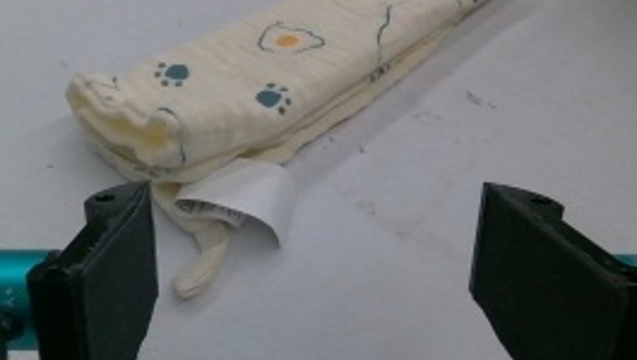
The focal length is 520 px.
**Question:** the depth at the spot at pixel x=270, y=34?
**Answer:** 9.6 in

**Question:** the depth at the spot at pixel x=349, y=279?
**Answer:** 7.4 in

**Question:** the depth at the spot at pixel x=239, y=279?
**Answer:** 7.1 in

**Question:** the depth at the spot at pixel x=371, y=73?
**Answer:** 9.6 in

